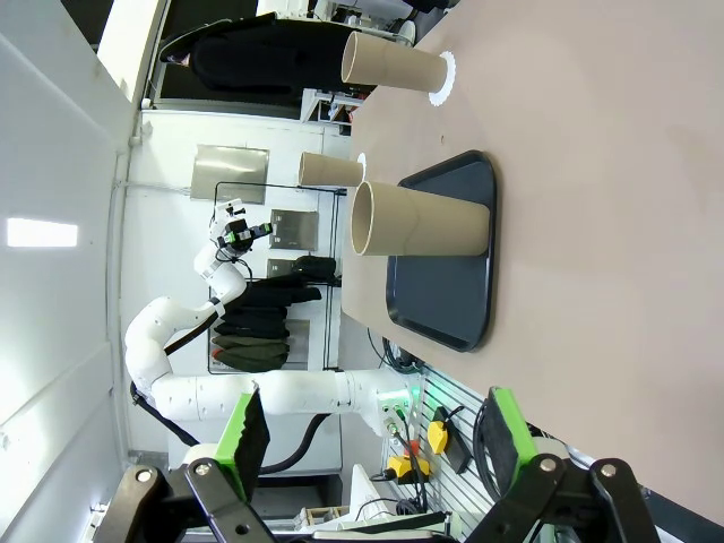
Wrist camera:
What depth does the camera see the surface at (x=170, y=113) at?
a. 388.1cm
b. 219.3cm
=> a.
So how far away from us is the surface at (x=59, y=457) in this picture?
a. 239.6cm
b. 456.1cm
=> a.
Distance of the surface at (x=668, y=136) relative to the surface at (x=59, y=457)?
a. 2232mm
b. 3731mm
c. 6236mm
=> b.
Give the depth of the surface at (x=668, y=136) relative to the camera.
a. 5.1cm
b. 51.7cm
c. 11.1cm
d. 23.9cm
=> d.
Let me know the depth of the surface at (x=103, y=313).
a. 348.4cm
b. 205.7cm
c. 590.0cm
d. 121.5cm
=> a.
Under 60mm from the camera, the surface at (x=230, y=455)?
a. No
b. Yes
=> a.
